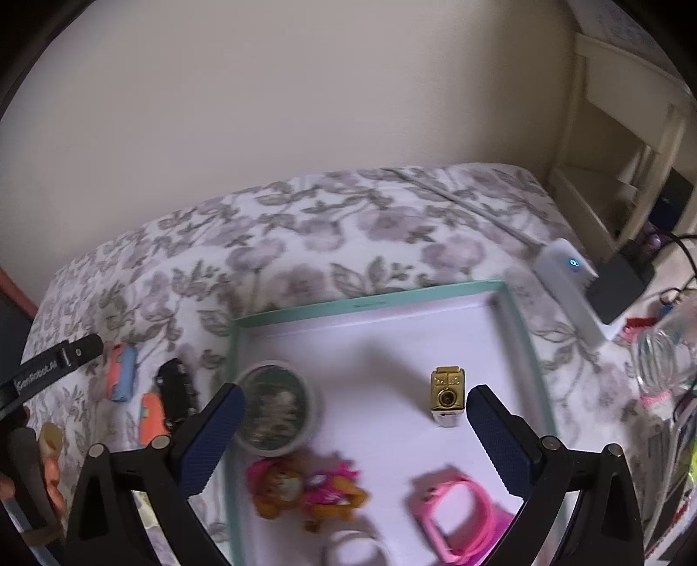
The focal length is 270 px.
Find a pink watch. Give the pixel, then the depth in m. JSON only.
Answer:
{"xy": [458, 510], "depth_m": 0.136}

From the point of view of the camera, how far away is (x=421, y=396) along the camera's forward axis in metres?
0.187

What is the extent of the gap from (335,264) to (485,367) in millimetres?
169

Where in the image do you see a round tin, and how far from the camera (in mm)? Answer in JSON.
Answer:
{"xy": [275, 409], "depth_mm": 167}

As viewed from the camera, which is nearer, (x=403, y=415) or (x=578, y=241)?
(x=403, y=415)

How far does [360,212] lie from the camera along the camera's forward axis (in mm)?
302

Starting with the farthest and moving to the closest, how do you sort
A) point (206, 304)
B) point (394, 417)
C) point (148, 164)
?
point (148, 164) > point (206, 304) > point (394, 417)

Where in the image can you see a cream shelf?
[632,131]

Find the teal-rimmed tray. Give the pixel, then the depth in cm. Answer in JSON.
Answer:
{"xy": [370, 301], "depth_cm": 20.7}

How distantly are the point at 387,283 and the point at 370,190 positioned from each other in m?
0.150

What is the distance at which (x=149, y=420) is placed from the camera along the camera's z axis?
0.178m

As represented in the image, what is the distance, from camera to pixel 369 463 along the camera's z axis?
0.542ft

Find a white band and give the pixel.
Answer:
[353,553]

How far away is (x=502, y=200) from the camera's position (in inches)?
11.59

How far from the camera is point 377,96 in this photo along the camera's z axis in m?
0.284

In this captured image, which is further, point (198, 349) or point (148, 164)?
point (148, 164)

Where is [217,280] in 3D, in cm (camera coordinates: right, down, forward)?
(-15.4, -3.0, 27.6)

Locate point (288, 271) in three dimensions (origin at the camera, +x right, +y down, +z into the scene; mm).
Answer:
(-66, -36, 268)

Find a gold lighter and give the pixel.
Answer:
(448, 396)

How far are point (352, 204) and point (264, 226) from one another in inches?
4.46

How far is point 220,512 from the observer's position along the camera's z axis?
0.495 feet

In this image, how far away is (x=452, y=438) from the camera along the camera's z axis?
0.547 feet

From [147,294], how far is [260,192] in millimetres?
221
